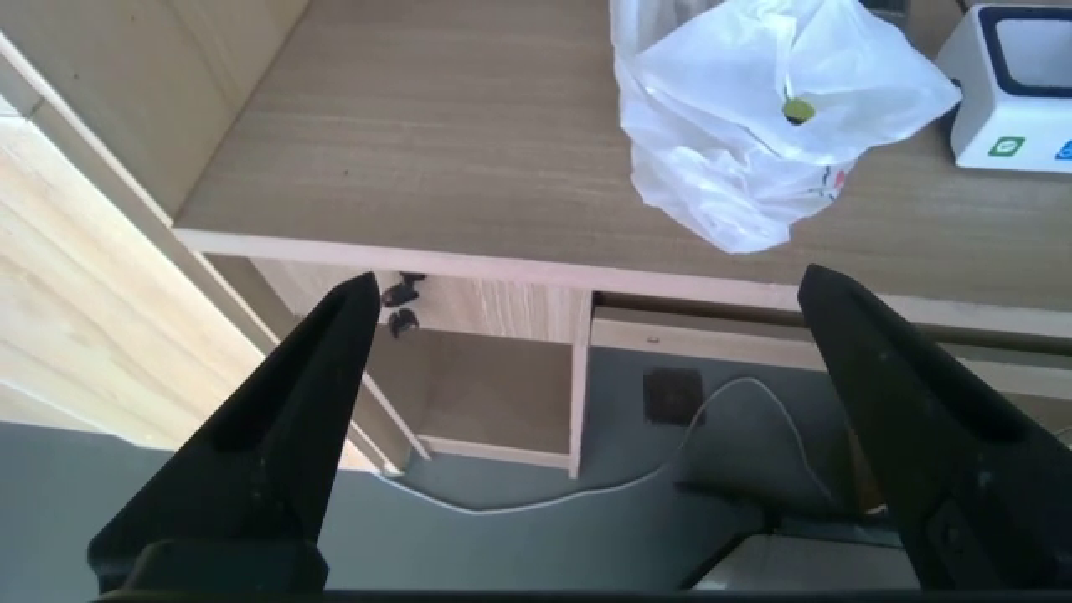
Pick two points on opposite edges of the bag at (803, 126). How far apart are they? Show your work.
True span ≈ 17.5 cm
Endpoints: (622, 126), (922, 126)
Span in pixels = 922 − 622 = 300 px
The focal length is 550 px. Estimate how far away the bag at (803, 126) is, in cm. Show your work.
Distance from the camera = focal length × true span / span in pixels = 550 × 17.5 / 300 = 32.1 cm
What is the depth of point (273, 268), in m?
0.450
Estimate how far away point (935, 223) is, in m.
0.379
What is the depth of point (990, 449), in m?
0.077
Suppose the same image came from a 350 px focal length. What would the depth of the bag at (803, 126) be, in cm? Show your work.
Distance from the camera = focal length × true span / span in pixels = 350 × 17.5 / 300 = 20.4 cm
